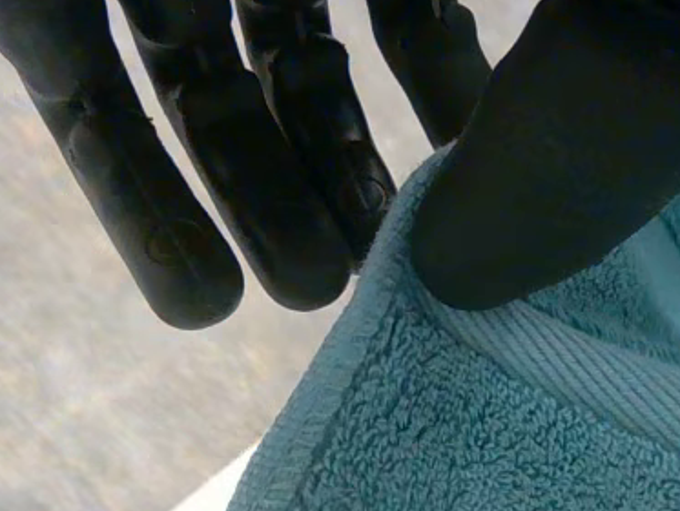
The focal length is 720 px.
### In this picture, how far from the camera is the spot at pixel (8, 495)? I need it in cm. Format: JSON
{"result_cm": 61.7}

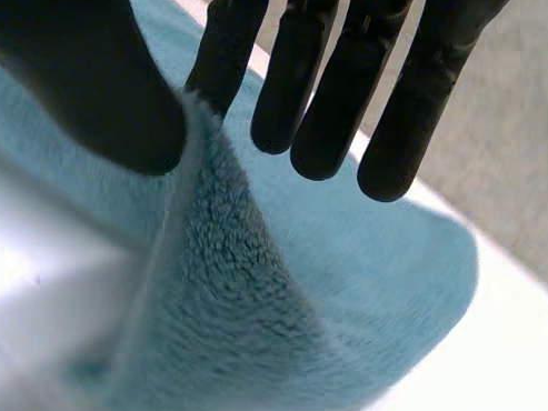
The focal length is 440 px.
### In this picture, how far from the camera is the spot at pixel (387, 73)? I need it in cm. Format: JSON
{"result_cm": 58.7}

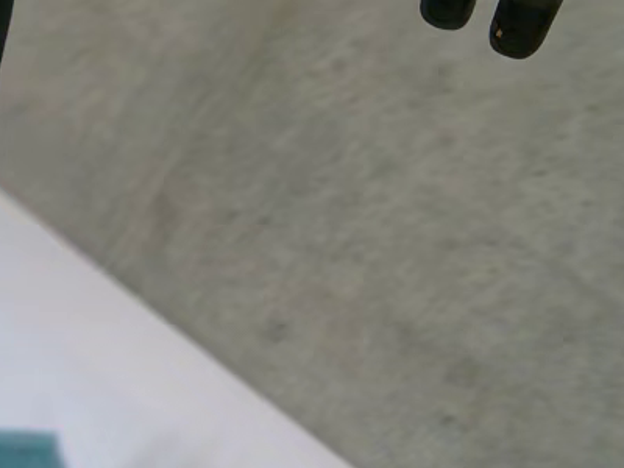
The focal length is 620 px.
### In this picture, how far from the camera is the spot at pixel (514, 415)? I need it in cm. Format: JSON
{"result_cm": 65.6}

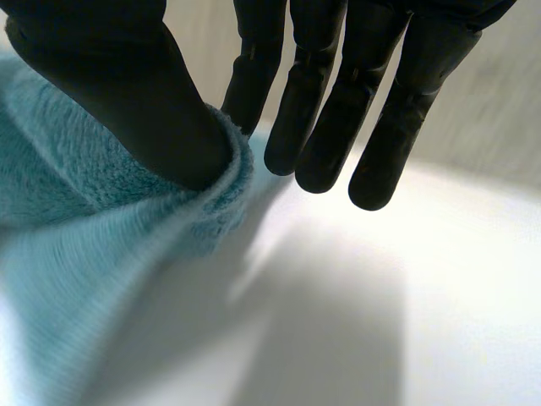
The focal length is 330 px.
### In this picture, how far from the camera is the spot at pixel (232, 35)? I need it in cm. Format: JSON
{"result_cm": 62.0}

